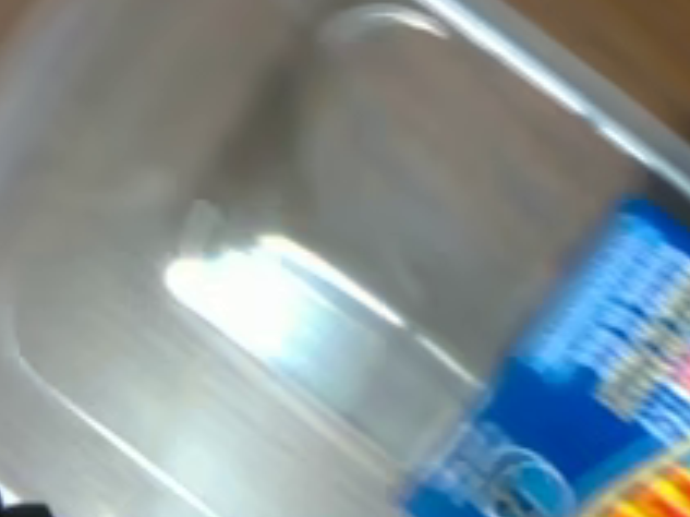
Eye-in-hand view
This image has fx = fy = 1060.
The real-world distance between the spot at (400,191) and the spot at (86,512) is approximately 13.3 centimeters.
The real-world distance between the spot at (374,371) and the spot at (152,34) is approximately 11.0 centimeters.
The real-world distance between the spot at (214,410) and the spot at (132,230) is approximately 5.5 centimeters.
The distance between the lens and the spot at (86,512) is 33.3 centimeters.
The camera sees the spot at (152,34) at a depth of 30.2 centimeters.
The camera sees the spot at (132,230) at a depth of 31.4 centimeters.
